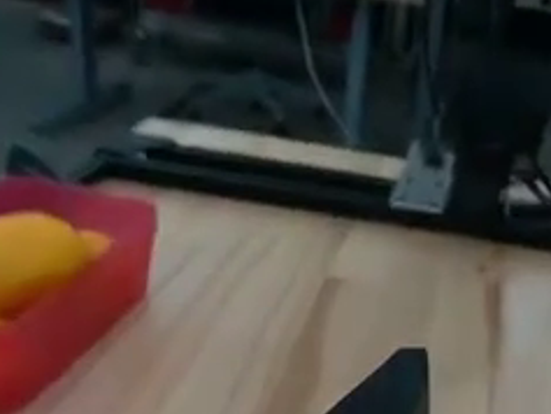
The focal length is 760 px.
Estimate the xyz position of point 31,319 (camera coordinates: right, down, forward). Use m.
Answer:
(-0.132, 0.064, 0.458)

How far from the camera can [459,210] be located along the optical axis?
70.7 centimetres

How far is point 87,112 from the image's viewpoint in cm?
330.0

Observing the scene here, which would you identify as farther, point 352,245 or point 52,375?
point 352,245

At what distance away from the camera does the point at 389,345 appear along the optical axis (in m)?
0.543

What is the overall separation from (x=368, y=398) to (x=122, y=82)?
3.641 m

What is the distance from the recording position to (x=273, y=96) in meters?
3.471

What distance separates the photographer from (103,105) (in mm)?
3369

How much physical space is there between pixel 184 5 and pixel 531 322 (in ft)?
10.490

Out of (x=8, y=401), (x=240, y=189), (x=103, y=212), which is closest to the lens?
(x=8, y=401)

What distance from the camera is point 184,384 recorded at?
0.503 metres

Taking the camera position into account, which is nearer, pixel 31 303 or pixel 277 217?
pixel 31 303

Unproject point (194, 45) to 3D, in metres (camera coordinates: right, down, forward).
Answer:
(-0.340, -0.721, 3.611)

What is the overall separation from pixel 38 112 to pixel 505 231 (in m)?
2.814

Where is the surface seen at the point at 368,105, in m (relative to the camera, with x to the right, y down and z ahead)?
(0.401, -0.428, 3.230)

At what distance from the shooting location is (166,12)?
11.859 ft

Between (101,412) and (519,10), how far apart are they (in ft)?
1.095

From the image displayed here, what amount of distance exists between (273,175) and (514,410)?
1.281ft

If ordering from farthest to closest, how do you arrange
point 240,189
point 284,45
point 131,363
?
point 284,45 > point 240,189 > point 131,363

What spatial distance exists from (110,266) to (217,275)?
0.120m

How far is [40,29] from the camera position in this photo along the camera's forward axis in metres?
4.309

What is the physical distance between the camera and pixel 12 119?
124.20 inches

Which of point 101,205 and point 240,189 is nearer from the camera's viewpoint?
point 101,205
